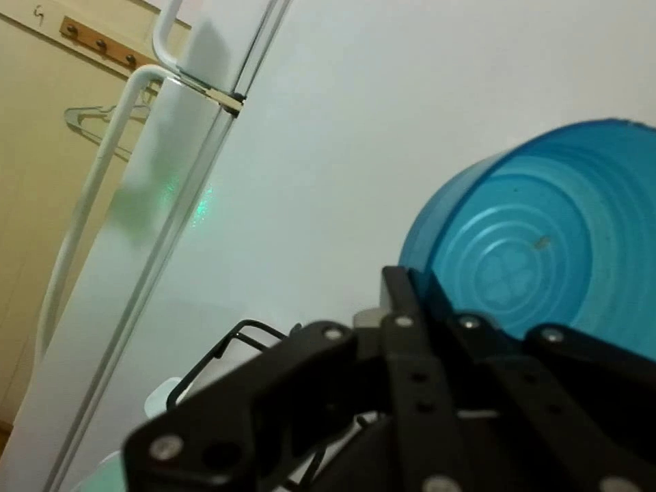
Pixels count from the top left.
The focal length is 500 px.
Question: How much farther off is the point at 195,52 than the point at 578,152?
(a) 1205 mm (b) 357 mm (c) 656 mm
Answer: b

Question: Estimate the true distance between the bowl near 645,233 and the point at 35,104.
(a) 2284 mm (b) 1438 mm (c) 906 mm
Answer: b

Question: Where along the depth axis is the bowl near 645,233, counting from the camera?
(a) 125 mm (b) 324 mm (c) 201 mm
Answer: c

